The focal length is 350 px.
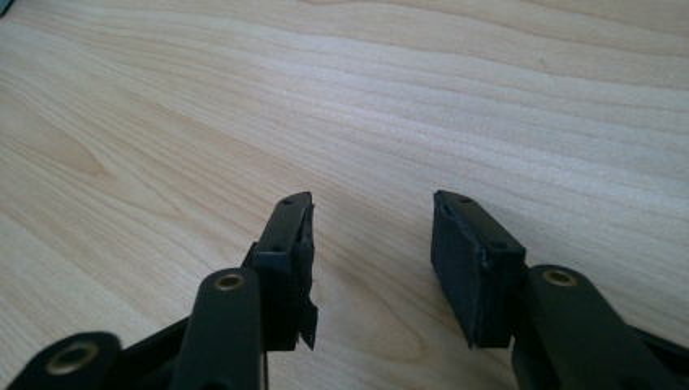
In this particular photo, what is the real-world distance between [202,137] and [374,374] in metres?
0.113

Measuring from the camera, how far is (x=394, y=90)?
0.437 feet

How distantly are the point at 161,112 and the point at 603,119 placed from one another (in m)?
0.173

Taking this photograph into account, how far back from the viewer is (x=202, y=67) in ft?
0.531

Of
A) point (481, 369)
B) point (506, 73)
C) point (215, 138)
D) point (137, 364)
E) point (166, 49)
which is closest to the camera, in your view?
point (137, 364)

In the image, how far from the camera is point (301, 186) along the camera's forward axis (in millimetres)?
131

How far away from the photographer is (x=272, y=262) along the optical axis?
69 mm

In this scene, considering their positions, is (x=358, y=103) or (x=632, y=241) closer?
(x=632, y=241)

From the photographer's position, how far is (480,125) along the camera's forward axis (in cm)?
12.1

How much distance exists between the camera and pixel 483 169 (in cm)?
11.6

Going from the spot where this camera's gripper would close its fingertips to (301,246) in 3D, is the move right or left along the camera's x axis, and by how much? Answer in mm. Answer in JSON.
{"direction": "left", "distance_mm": 18}

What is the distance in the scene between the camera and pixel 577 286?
63 millimetres

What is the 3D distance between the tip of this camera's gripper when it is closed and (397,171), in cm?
2.1

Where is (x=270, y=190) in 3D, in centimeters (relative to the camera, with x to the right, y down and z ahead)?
(-2.8, -0.1, 13.4)

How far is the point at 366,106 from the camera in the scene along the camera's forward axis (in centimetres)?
13.4

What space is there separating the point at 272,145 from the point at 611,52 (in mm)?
123

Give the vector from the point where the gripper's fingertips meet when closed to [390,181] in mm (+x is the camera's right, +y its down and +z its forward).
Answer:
(7, -11, 11)

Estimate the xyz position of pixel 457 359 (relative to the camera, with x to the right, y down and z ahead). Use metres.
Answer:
(0.033, 0.048, 0.102)

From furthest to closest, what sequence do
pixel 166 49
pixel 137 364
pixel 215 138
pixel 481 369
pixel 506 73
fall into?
pixel 166 49
pixel 215 138
pixel 506 73
pixel 481 369
pixel 137 364

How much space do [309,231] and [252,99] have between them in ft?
0.270

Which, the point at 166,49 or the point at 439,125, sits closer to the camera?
the point at 439,125

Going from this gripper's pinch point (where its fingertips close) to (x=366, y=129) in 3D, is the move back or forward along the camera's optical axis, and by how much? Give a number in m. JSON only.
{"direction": "forward", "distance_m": 0.019}

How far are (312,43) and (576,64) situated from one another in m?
0.099

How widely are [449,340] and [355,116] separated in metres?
0.083

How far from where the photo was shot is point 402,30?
0.140 m

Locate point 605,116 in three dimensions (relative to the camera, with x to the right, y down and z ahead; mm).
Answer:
(83, -25, 111)

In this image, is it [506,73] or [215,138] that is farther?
[215,138]
